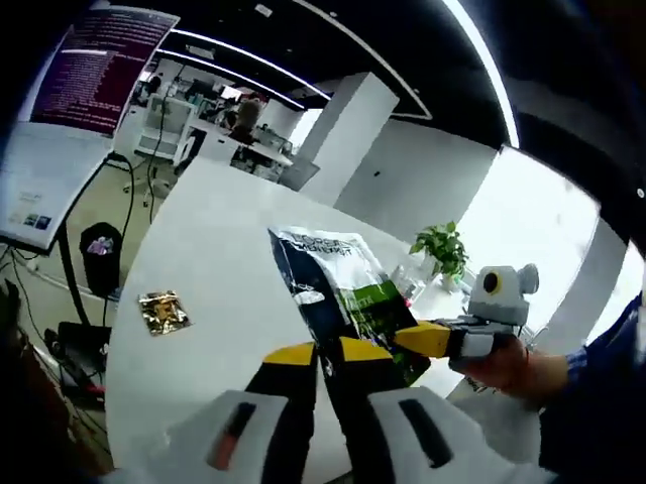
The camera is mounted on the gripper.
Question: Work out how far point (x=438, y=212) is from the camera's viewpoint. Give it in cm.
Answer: It's about 268.2 cm away.

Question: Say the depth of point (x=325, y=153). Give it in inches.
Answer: Estimated at 113.9 in.

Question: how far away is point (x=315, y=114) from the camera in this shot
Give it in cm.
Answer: Somewhere near 463.3 cm.

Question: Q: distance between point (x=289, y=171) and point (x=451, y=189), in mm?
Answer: Approximately 2215 mm.

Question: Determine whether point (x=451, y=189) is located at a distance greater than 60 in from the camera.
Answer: yes

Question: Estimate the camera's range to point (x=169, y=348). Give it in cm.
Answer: Its depth is about 17.5 cm.

